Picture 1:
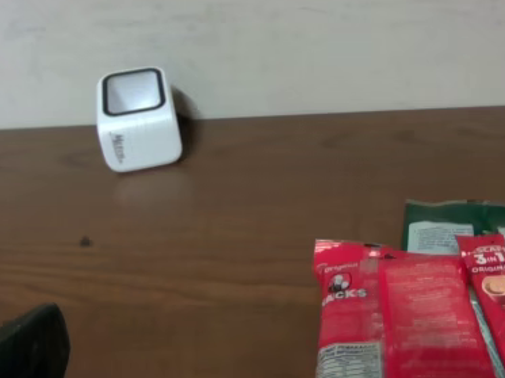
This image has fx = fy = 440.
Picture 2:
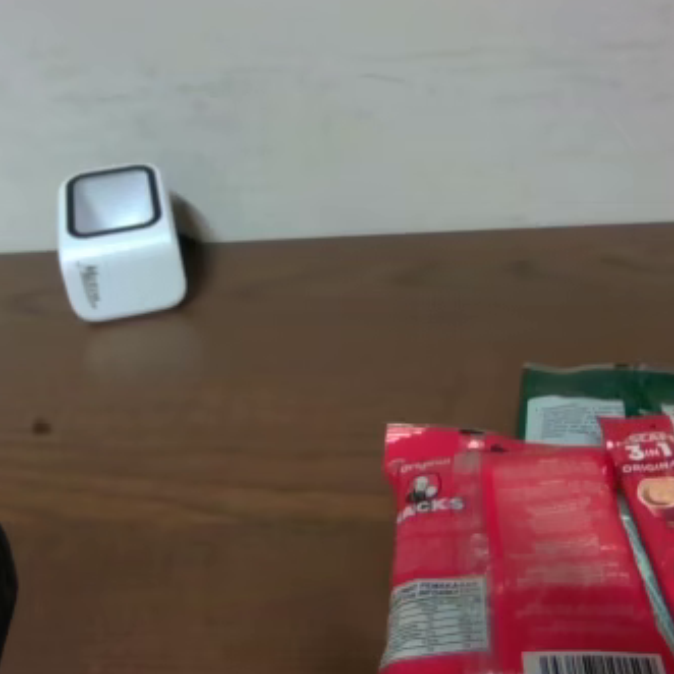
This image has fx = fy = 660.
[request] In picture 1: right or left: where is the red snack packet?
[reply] Right
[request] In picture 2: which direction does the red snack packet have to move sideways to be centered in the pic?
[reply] Left
